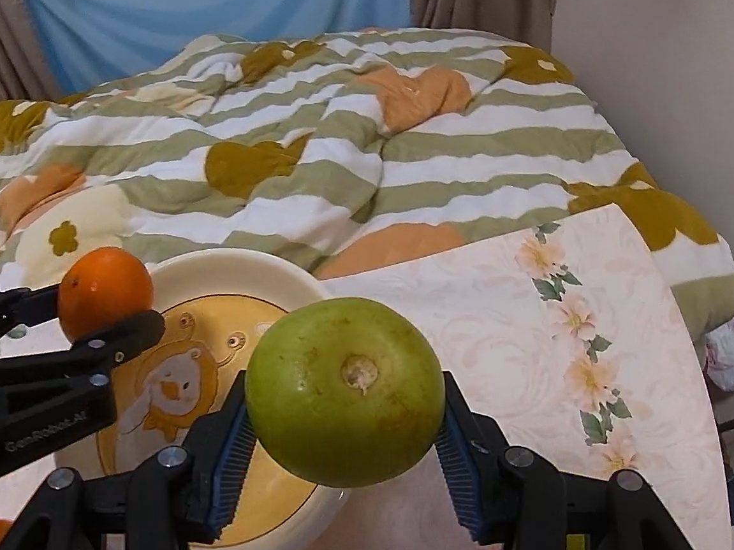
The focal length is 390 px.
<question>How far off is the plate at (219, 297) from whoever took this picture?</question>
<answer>0.25 meters</answer>
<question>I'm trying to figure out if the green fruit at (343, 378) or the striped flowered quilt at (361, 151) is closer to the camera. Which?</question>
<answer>the green fruit</answer>
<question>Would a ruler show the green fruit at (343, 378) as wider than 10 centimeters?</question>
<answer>no</answer>
